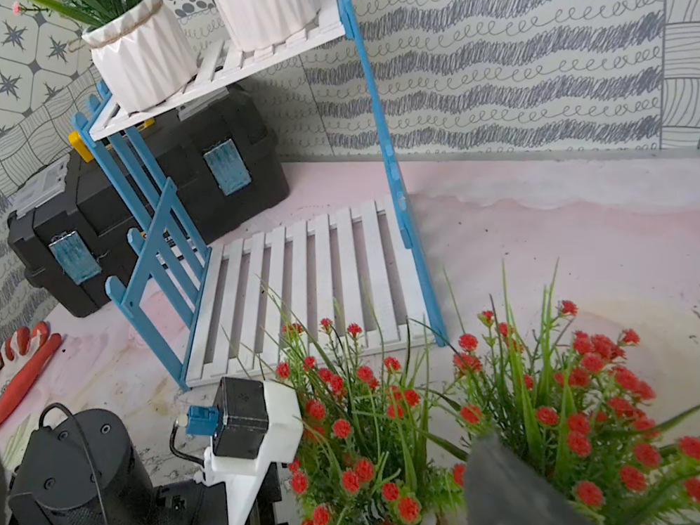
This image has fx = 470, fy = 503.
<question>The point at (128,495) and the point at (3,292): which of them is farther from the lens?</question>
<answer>the point at (3,292)</answer>
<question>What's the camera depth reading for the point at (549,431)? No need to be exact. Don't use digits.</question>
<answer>two hundred eighty-one millimetres</answer>
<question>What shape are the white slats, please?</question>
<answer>Long, narrow rectangles</answer>
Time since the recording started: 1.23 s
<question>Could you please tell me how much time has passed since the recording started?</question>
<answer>1.23 s have passed since the recording started.</answer>
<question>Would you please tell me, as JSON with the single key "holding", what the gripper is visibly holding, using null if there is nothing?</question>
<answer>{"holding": null}</answer>
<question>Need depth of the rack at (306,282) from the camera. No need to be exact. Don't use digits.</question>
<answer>five hundred seventy-eight millimetres</answer>
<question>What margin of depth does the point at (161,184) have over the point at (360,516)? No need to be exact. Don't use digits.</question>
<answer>two hundred ninety-four millimetres</answer>
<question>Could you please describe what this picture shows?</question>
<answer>A blue and white slatted stand with white pots on its upper shelf stands on a pale surface beside a black toolbox, with red-flowered plants and part of a robot arm in the foreground.</answer>
